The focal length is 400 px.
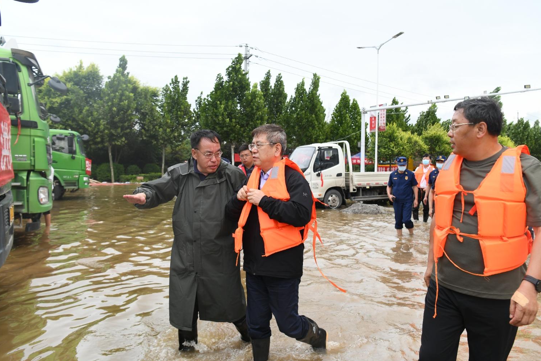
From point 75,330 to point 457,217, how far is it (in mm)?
3648

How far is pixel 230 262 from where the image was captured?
10.8 feet

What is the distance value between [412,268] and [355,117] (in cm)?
2980

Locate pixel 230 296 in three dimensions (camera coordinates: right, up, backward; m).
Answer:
(-0.33, -0.95, -3.28)

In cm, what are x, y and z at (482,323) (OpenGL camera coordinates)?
(119, -80, -221)

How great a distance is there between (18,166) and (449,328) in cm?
660

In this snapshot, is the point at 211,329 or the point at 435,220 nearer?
the point at 435,220

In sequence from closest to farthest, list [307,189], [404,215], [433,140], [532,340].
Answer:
1. [307,189]
2. [532,340]
3. [404,215]
4. [433,140]

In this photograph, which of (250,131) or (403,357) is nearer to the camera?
(403,357)

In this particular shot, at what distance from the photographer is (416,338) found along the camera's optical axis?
3745 millimetres

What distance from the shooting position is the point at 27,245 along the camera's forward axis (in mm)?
7428

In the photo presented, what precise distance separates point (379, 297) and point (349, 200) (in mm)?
12252

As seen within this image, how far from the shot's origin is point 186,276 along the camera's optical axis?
3272 millimetres

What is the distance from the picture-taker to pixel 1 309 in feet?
14.5

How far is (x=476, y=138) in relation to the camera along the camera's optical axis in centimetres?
233

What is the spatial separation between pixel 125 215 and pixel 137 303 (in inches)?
285

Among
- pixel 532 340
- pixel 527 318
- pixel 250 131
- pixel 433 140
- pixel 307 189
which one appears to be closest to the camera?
pixel 527 318

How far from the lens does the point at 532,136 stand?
156ft

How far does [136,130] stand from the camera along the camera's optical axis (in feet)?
106

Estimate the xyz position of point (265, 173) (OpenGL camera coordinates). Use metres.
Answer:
(-0.04, 0.06, -3.23)

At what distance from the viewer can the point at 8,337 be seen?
375 centimetres

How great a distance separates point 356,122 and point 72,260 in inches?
1221

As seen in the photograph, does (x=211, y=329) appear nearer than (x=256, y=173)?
No
